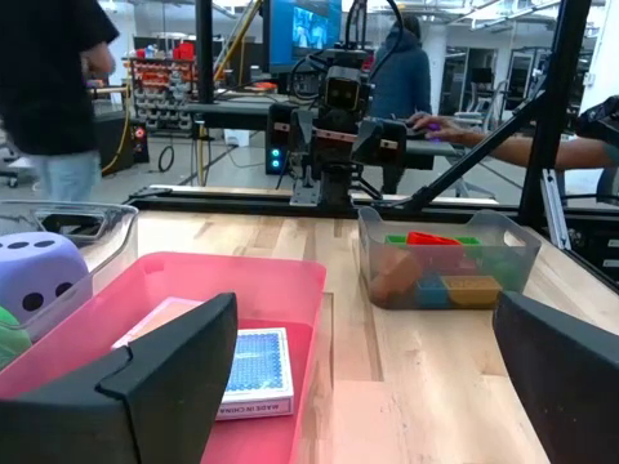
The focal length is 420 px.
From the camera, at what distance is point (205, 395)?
8.6 cm

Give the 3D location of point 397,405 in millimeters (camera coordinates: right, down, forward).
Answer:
(71, 138, 327)

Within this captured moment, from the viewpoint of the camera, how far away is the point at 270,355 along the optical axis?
0.35 meters

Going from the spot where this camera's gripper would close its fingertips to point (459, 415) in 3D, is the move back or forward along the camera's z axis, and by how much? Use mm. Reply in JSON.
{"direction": "forward", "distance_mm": 208}

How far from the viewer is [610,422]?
66 millimetres

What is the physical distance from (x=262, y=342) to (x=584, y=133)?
73.7 cm

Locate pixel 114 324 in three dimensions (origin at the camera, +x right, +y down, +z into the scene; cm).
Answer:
(-17.3, 8.2, 37.7)

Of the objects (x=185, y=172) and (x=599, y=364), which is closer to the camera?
(x=599, y=364)

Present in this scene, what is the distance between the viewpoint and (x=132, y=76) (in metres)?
4.81

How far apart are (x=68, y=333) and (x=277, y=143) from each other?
358mm

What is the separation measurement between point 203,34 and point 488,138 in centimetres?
89.8

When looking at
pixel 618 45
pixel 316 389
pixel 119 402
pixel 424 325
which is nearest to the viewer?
pixel 119 402

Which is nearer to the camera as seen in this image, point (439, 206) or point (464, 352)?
point (464, 352)

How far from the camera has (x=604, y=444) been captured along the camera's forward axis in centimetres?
6.8

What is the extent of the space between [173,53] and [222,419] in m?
4.97

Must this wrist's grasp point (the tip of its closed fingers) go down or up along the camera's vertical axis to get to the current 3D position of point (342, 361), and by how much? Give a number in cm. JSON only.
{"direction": "down", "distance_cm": 9.8}

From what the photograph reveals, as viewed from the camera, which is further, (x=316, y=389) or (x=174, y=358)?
(x=316, y=389)

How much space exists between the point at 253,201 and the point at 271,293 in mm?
381

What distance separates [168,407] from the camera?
7.1cm

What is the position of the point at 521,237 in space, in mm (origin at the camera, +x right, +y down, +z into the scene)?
(255, 7, 486)

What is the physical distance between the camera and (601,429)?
68 millimetres

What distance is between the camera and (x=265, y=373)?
1.088 feet

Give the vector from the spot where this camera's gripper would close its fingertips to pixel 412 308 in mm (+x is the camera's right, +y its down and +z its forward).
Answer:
(99, 66, 355)

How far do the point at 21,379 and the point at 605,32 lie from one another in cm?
276.9

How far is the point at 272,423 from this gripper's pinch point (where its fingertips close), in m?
0.24

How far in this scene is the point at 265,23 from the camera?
1.04 metres

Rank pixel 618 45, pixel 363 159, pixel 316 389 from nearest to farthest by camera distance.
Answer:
pixel 316 389 < pixel 363 159 < pixel 618 45
